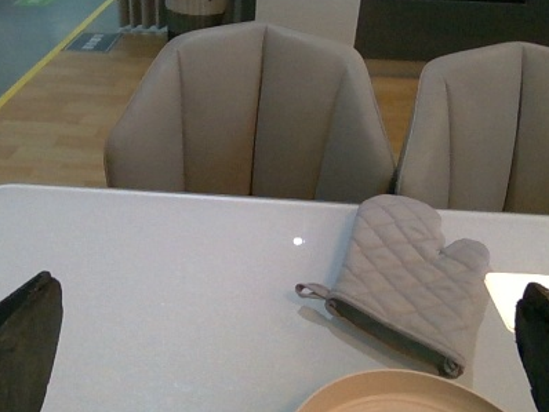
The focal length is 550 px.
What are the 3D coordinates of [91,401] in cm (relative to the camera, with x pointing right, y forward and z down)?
(-16.2, 48.2, 17.3)

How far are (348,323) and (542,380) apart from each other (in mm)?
501

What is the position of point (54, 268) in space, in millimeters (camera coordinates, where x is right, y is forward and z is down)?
(-258, 632, 73)

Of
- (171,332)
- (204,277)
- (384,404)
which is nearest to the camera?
(384,404)

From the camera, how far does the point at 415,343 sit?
537 mm

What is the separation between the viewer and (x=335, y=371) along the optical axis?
53.4 centimetres

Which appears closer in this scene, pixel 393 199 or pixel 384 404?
pixel 384 404

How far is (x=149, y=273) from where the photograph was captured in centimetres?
63.6

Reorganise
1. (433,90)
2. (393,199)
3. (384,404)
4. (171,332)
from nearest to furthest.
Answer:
(384,404) → (171,332) → (393,199) → (433,90)

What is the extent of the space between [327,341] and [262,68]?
0.515m

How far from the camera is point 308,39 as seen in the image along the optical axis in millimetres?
906

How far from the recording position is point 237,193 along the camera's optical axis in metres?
1.017

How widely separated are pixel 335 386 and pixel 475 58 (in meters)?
0.626

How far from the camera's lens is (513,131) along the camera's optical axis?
0.929 metres

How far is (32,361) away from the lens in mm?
86

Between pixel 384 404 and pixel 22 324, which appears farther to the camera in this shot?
pixel 384 404

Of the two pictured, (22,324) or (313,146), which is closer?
(22,324)

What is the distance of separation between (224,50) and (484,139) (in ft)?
1.473

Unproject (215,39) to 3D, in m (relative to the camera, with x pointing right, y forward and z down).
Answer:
(-0.096, 0.879, -0.271)

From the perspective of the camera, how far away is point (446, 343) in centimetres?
52.6

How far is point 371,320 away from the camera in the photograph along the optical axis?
0.557 metres

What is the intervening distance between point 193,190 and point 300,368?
527 mm

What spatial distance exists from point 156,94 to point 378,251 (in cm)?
44.1
